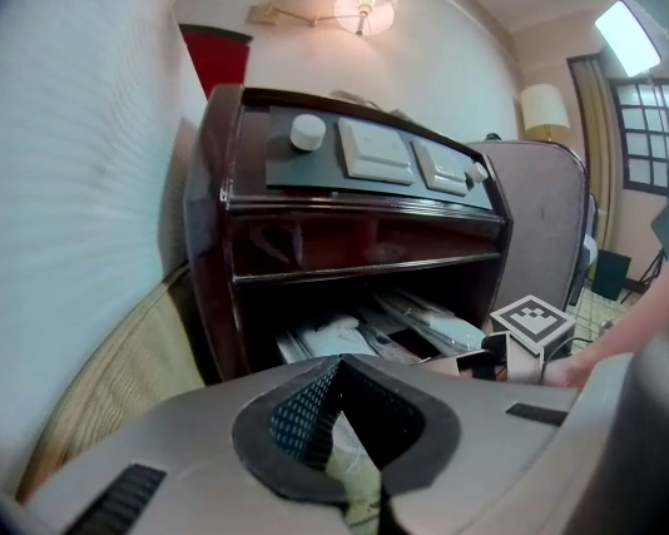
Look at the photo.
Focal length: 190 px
Camera-wise, the spot at pixel x=229, y=335 or the spot at pixel x=497, y=280, which is closer?

the spot at pixel x=229, y=335

Can you tell me whether the spot at pixel x=237, y=216 or the spot at pixel x=328, y=166 is closer to the camera?

the spot at pixel x=237, y=216

Does the spot at pixel x=475, y=183 appear closer to the camera than the spot at pixel x=223, y=132 in this picture? True or false?

false

Guess how far the spot at pixel x=386, y=120 is from the lens. Measure in centimetres.

roughly 21.3 centimetres

Estimate, in the real 3D scene, the distance from the spot at pixel x=223, y=132 to the spot at pixel x=386, y=120. Measure in centimetres.

roughly 20.5 centimetres

